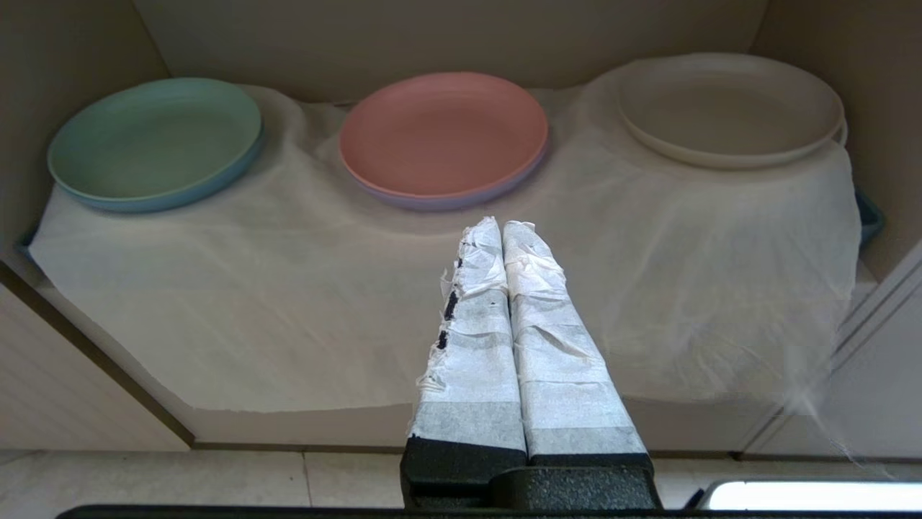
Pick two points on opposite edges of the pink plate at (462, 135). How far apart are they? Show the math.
True size ≈ 19.3 cm
Edges: (339, 142), (547, 131)
Apparent size = √((547 − 339)² + (142 − 131)²) = 208 px
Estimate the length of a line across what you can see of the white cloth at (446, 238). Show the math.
True size ≈ 71.5 cm
Edges: (31, 250), (858, 228)
Apparent size = √((858 − 31)² + (250 − 228)²) = 827 px
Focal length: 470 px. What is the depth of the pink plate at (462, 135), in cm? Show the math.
Distance = focal length × true size / apparent size = 470 × 19.3 / 208 = 43.6 cm
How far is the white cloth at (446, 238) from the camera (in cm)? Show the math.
Distance = focal length × true size / apparent size = 470 × 71.5 / 827 = 40.6 cm
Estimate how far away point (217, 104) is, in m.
0.508
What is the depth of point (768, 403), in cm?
54.1
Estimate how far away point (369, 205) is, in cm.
39.3
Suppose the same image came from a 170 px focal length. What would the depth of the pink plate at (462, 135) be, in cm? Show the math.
Distance = focal length × true size / apparent size = 170 × 19.3 / 208 = 15.8 cm
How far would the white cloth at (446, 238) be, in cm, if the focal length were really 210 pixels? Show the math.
Distance = focal length × true size / apparent size = 210 × 71.5 / 827 = 18.2 cm
